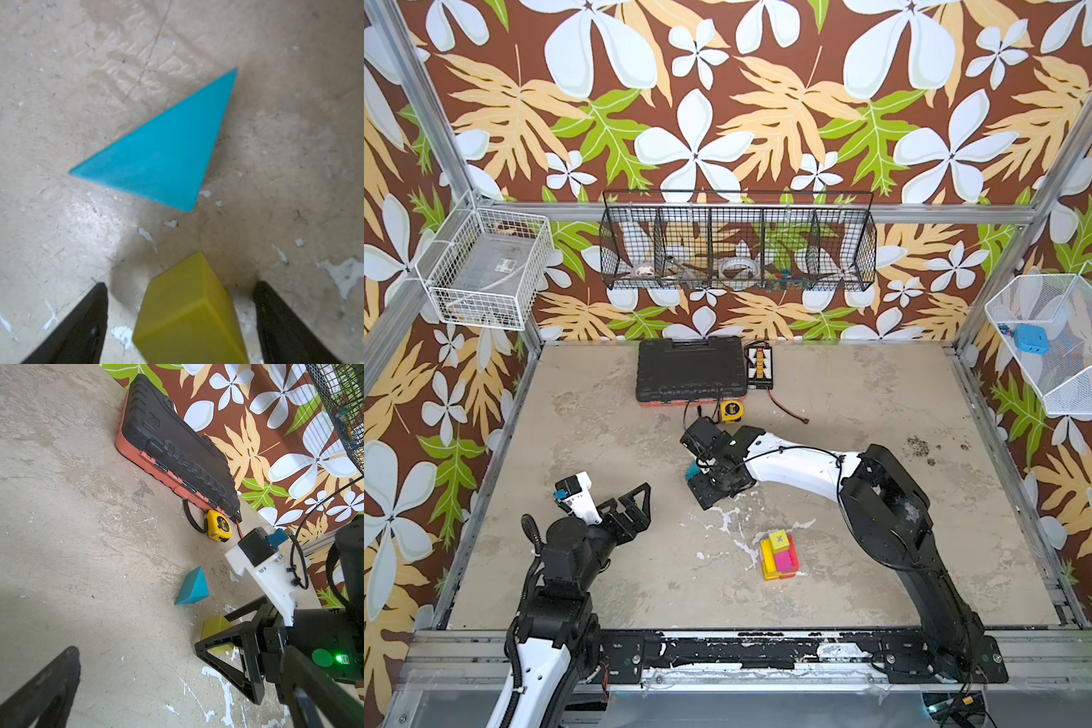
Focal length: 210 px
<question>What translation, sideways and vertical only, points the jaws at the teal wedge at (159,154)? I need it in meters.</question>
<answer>Left: 0.005 meters, up: 0.065 meters</answer>
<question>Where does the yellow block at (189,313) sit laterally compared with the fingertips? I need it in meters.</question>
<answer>Right: 0.004 meters</answer>
